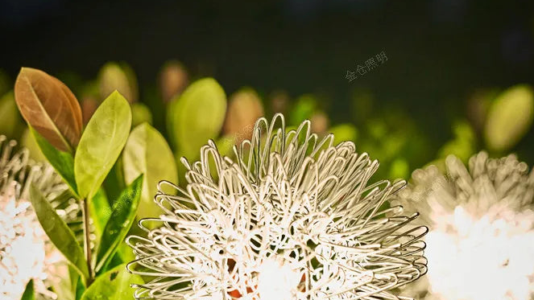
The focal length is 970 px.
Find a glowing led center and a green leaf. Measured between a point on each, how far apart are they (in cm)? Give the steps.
Glowing led center: at (485, 259), depth ≈ 67.4 cm
Green leaf: at (101, 143), depth ≈ 54.1 cm
Gap across the image ≈ 24.5 cm
Depth gap = 67.4 − 54.1 = 13.3 cm
Distance = √(gap across the image² + depth gap²) = √(24.5² + 13.3²) = 27.9 cm
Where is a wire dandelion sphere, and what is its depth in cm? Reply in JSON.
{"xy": [275, 265], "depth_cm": 51.3}
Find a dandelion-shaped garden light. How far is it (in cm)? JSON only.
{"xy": [497, 271], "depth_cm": 67.2}
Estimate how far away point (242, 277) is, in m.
0.510
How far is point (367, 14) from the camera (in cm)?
90.5
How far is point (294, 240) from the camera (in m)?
0.512
